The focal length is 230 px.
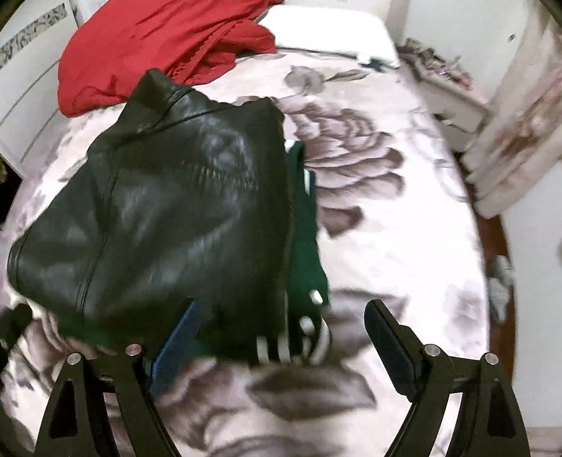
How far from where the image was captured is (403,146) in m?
0.576

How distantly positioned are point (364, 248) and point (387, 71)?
910mm

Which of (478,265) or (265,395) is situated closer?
(265,395)

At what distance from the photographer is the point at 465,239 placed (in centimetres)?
44.2

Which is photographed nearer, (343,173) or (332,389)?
(332,389)

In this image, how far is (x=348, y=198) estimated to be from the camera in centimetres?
48.1

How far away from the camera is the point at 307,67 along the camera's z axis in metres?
0.751

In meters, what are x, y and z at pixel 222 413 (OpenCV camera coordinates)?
(-0.094, 0.288, 0.273)

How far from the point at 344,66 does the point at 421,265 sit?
0.833 meters

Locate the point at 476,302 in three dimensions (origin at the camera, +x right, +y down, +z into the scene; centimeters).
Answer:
(44.6, 16.2, 37.1)

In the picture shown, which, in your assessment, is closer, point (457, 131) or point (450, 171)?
point (450, 171)

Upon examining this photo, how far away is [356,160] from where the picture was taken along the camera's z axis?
0.536 metres

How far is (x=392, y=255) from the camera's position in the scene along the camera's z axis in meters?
0.419

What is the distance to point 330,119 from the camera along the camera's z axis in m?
0.608

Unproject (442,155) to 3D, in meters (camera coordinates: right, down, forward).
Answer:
(0.501, -0.234, 0.578)

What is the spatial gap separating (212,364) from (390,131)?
28.88 inches

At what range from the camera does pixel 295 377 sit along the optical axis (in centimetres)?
30.9

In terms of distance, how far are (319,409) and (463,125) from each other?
1.648 metres

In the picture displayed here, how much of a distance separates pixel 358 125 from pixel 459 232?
404 mm

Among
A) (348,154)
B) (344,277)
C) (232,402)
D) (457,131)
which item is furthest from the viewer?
(457,131)

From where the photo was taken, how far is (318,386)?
304mm

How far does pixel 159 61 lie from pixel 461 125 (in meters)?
1.613

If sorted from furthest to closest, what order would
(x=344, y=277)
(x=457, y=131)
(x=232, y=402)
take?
(x=457, y=131), (x=344, y=277), (x=232, y=402)
